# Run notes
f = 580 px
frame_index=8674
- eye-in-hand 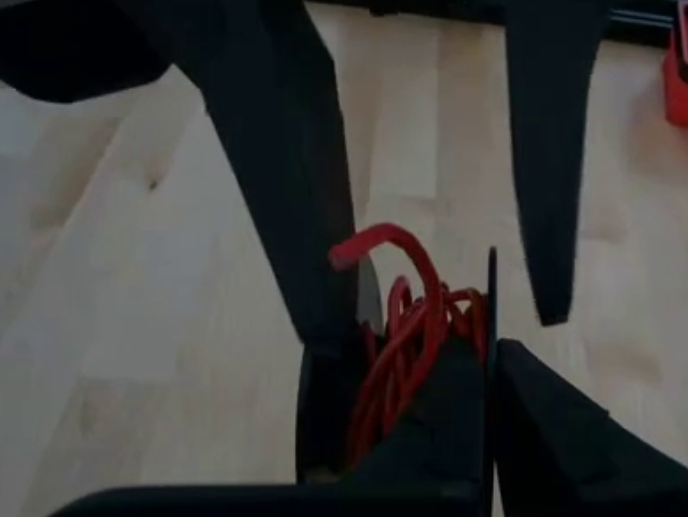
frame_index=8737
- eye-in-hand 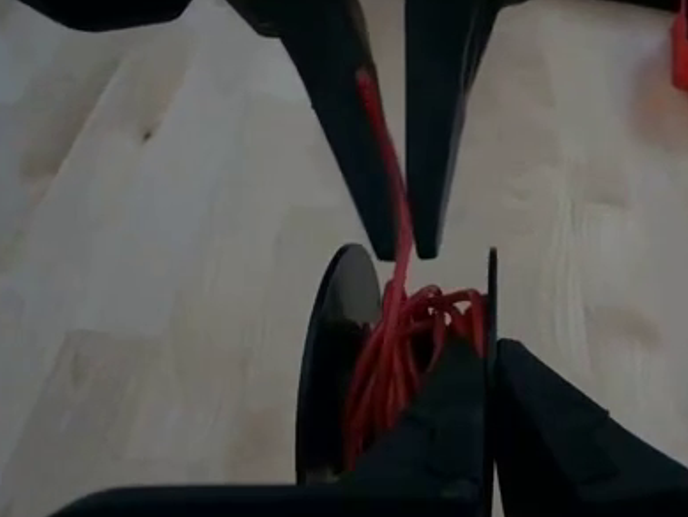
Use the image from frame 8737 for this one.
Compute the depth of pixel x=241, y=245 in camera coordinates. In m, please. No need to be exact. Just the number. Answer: 0.32
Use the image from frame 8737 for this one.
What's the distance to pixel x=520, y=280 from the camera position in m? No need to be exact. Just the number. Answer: 0.31
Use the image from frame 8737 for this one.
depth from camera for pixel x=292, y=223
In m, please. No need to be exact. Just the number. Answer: 0.33
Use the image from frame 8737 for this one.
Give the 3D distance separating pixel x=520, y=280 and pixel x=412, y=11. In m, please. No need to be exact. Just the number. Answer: 0.22
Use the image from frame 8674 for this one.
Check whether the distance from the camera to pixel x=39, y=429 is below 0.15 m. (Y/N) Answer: N
